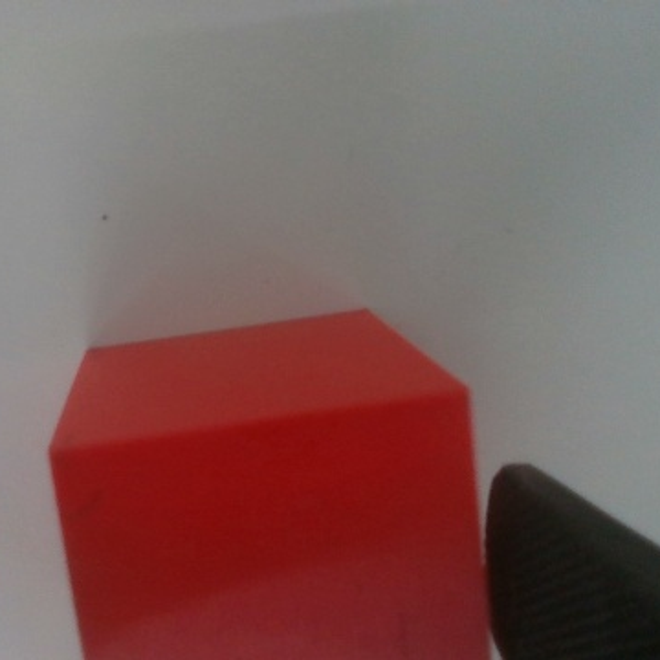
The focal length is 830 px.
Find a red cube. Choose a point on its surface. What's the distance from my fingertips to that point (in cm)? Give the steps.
Where the fingertips would meet: pixel (249, 533), depth ≈ 11.9 cm
Red cube: pixel (264, 473), depth ≈ 10.2 cm
Ahead = object depth - fingertip depth = 10.2 - 11.9 = -1.7 cm
Right of the fingertips ≈ 0.1 cm
Down from the fingertips ≈ -1.1 cm
Total distance = √(ahead² + right² + down²) = √((-1.7)² + 0.1² + (-1.1)²) = 2.0 cm
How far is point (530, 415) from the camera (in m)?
0.16
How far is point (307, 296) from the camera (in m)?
0.15
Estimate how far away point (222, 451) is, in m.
0.10
